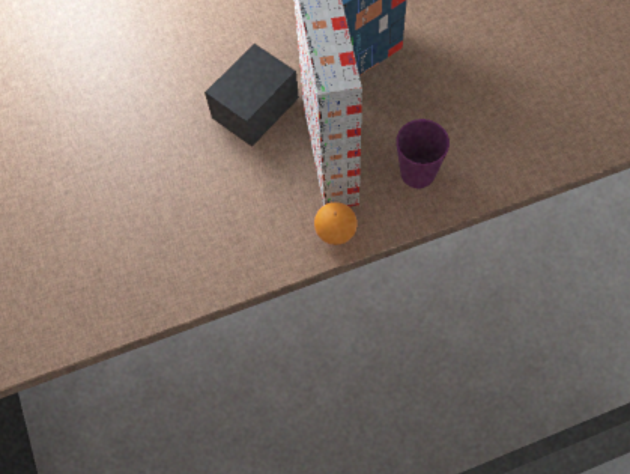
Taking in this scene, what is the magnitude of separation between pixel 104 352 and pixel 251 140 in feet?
1.293

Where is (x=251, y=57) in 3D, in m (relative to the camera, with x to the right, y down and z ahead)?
(-0.098, -0.280, 1.302)

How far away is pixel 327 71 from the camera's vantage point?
39.27 inches

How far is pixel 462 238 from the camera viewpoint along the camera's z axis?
2273 mm

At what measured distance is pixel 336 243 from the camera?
121.6 centimetres

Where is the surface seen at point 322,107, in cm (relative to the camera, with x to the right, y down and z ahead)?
(0.9, -15.8, 101.1)

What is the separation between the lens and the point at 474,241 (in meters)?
2.268

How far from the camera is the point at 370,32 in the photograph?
128.7cm

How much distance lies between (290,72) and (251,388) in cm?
106.3

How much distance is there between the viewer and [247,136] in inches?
51.15

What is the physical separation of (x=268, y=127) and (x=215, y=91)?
0.340 feet

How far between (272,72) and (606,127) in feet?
1.785

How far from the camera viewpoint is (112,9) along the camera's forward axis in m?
1.445

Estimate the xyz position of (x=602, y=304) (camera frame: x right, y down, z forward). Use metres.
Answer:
(0.775, 0.182, 2.177)

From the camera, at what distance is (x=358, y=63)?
1338mm

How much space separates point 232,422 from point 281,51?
3.461ft

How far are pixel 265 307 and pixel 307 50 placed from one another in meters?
1.267

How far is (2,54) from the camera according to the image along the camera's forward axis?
141.3cm
